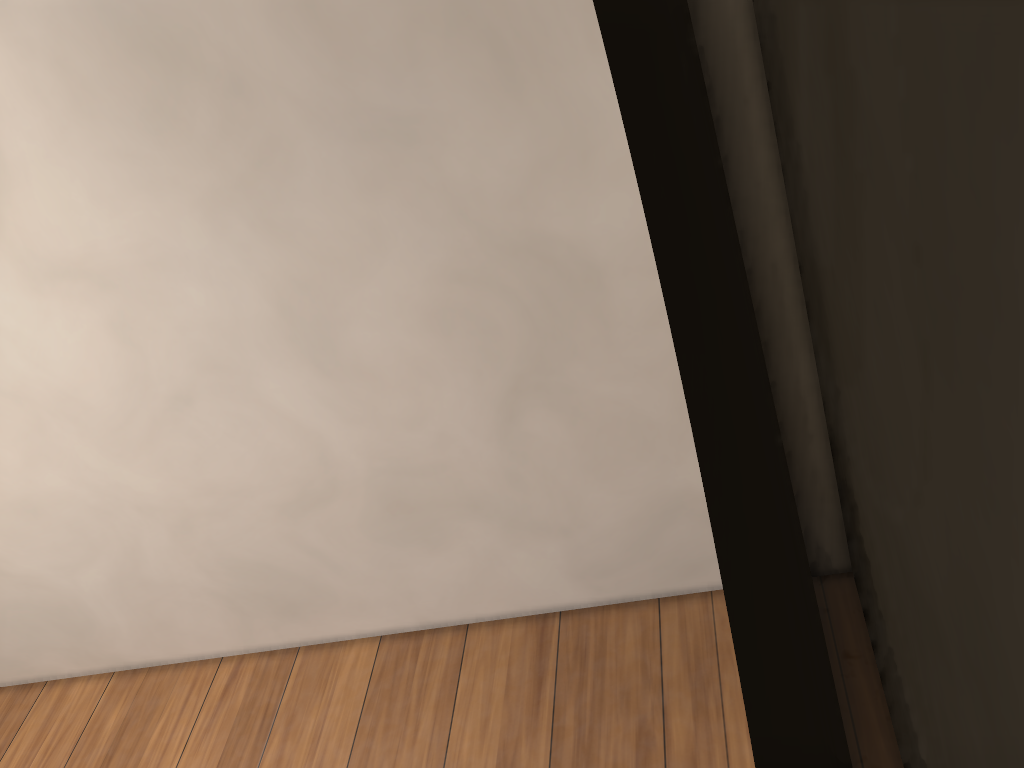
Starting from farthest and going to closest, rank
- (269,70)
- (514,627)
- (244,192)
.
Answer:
(514,627), (244,192), (269,70)

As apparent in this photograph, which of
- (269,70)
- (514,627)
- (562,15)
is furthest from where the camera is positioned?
(514,627)

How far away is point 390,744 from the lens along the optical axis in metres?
2.286

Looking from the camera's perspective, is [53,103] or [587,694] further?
[587,694]

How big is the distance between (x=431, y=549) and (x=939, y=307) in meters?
1.962

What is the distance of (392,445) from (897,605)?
1.260 metres

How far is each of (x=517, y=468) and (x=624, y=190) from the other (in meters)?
0.768

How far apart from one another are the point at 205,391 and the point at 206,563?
0.650m

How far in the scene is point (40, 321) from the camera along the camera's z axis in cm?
199.0

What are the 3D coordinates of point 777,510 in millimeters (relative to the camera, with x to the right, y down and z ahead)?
(26, 12, 84)

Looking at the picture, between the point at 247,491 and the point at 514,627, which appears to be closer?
the point at 247,491

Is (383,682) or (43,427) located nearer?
(43,427)

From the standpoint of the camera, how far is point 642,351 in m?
1.872

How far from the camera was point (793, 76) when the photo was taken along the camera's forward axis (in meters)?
1.026

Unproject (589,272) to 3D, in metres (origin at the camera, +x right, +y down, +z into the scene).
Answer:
(0.157, -0.226, 1.766)

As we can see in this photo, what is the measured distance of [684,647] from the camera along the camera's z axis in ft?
7.271

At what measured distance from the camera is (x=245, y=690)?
102.74 inches

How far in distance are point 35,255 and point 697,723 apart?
182.2 cm

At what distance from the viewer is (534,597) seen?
2416 millimetres

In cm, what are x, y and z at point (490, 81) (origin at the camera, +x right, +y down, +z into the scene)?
(-3.8, -53.7, 154.8)

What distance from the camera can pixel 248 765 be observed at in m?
2.388

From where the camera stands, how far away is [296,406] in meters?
2.070

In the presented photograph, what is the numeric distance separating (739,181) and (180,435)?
1.455 metres
